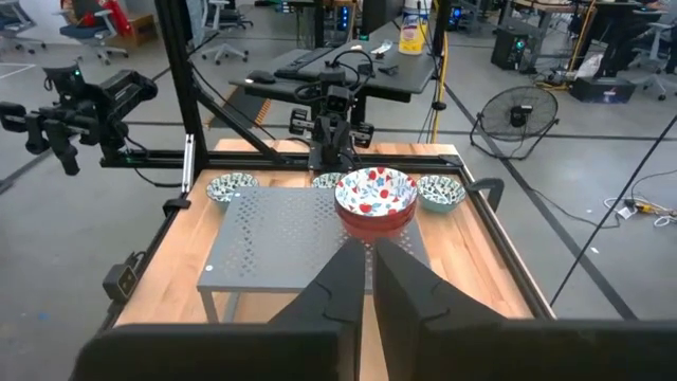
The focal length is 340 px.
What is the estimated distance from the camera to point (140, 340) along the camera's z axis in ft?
0.113

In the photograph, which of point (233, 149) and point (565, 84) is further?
point (565, 84)

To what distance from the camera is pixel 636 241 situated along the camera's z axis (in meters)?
2.032

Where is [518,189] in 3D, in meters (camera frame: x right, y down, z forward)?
(1.315, -0.022, 2.443)

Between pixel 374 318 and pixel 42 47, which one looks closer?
pixel 374 318

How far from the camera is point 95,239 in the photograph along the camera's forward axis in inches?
74.33

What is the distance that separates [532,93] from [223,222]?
2.781m

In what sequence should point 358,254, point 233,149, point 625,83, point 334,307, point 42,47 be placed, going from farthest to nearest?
point 42,47 → point 625,83 → point 233,149 → point 358,254 → point 334,307

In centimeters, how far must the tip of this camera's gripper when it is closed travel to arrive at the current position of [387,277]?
2.3

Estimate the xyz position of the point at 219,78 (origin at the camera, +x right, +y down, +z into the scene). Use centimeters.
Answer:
(-133.5, -131.7, 394.2)

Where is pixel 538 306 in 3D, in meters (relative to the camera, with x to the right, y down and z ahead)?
(0.363, 0.202, 0.606)

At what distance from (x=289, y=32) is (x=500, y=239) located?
5357 millimetres

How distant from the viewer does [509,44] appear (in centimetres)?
467.3

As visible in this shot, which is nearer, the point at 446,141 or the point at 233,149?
the point at 233,149

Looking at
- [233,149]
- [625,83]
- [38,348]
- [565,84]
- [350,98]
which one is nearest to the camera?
[350,98]

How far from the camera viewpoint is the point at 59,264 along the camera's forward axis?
68.52 inches

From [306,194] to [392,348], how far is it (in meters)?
0.546

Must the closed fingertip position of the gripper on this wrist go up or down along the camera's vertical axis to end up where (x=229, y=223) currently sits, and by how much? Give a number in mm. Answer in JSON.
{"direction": "down", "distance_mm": 30}

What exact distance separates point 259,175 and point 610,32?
4.889 metres

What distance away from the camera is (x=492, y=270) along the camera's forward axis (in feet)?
2.264

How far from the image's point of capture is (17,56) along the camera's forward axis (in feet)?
14.266

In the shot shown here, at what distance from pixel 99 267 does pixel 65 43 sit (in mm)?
4477

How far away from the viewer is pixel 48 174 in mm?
2379

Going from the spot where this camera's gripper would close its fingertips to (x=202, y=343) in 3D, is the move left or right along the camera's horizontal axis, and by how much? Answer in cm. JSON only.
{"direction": "left", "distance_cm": 2.4}

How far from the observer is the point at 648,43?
4.075 meters

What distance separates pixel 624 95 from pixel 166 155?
485.0 centimetres

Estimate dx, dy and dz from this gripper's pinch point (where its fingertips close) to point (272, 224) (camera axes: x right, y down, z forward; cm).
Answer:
(-11.1, 3.2, 44.1)
